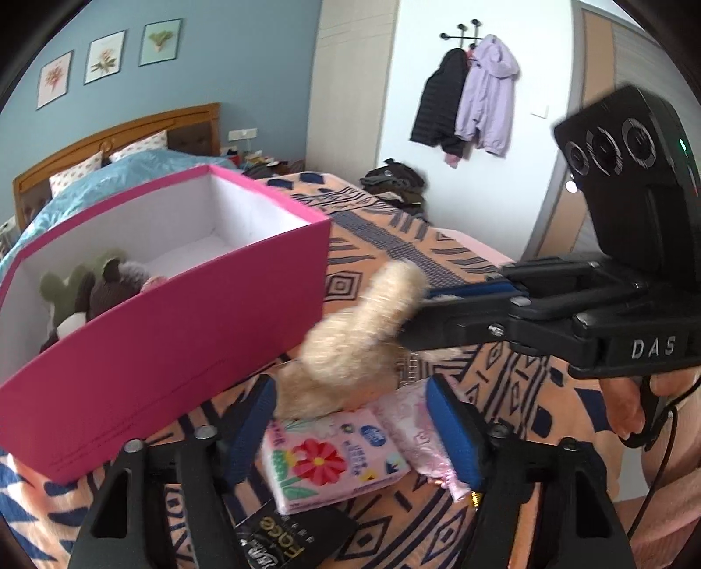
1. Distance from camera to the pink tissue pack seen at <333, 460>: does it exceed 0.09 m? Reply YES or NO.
YES
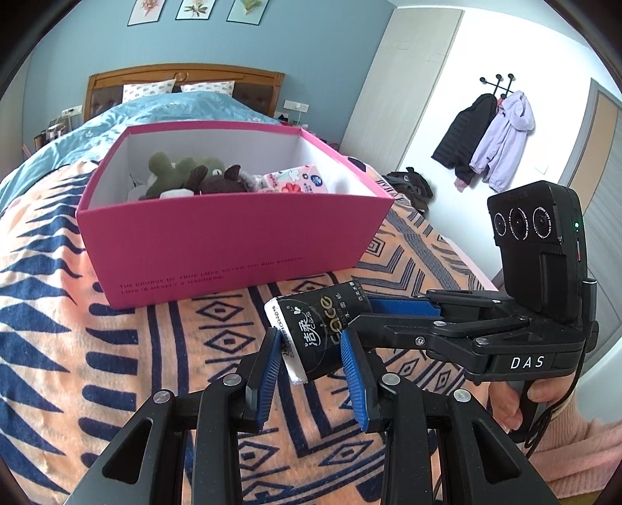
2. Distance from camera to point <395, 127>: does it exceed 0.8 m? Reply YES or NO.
YES
